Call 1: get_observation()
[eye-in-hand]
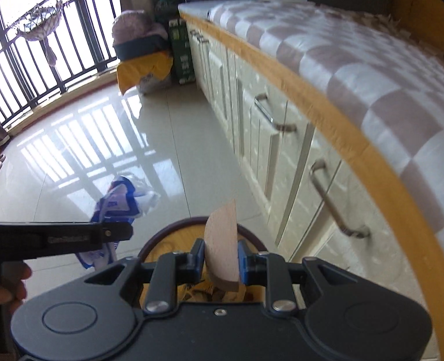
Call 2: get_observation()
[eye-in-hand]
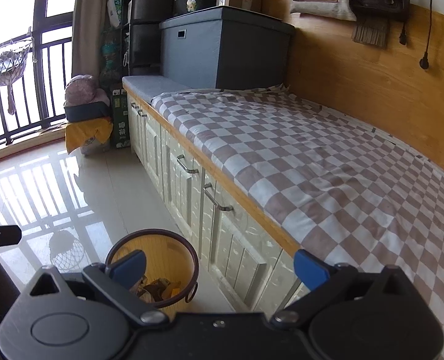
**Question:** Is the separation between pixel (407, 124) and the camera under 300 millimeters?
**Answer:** no

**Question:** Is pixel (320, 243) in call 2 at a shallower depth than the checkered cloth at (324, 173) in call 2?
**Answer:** yes

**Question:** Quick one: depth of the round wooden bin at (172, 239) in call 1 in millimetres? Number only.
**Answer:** 394

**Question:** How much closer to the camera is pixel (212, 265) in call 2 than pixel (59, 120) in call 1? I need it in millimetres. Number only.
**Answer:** 663

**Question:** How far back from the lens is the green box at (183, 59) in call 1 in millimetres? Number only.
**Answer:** 1156

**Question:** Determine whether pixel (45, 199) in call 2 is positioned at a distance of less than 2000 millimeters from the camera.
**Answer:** yes

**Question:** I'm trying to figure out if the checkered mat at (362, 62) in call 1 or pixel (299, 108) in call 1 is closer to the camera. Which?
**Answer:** checkered mat at (362, 62) in call 1

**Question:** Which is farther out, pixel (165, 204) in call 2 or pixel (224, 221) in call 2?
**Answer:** pixel (165, 204) in call 2

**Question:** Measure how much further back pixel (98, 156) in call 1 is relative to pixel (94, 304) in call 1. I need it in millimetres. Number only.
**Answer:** 914

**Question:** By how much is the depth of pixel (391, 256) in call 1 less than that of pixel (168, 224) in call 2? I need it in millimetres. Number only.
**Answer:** 864

